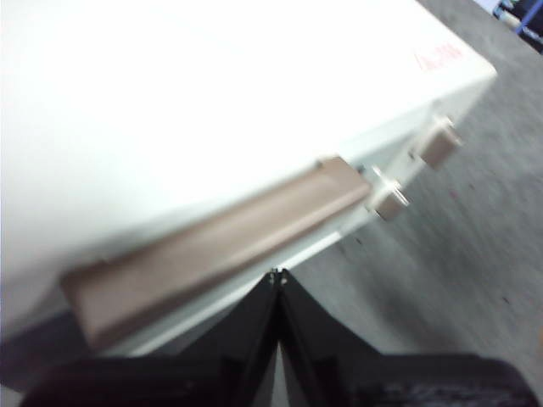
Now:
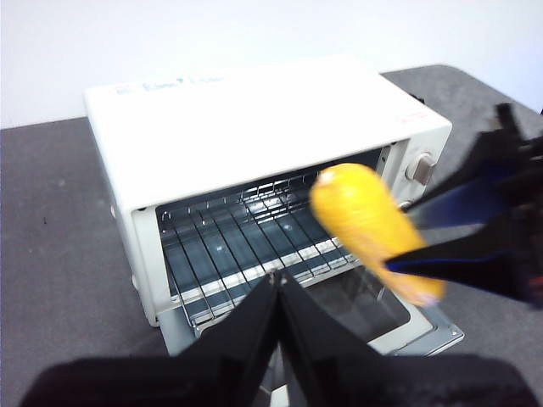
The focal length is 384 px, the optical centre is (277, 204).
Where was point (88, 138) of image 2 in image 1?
out of view
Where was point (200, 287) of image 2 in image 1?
hidden
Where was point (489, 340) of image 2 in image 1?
hidden
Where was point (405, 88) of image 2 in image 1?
out of view
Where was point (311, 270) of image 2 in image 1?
hidden
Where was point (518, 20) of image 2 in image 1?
out of view
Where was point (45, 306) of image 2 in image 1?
out of view
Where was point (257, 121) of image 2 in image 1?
[149, 63]
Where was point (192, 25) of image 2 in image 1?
out of view
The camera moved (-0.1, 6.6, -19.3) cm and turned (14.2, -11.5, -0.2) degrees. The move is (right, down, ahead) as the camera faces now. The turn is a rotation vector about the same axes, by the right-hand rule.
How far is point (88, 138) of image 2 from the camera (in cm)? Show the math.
Match in image 1: out of view, so can't triangulate
Depth by eye ≈ 69.6 cm
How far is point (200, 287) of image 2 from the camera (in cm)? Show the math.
Match in image 1: hidden, so can't triangulate
Depth by eye ≈ 40.9 cm
